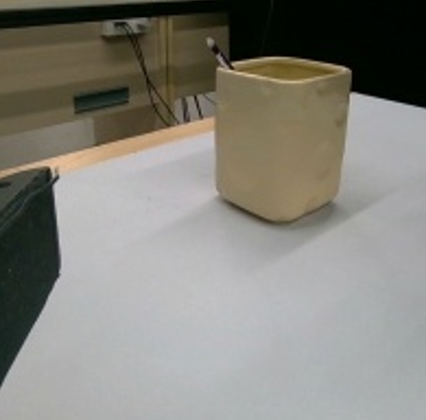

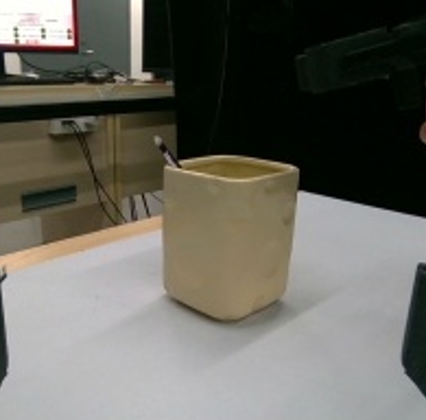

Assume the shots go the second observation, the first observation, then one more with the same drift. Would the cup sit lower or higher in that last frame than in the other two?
higher

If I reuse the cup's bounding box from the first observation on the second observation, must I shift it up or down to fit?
down

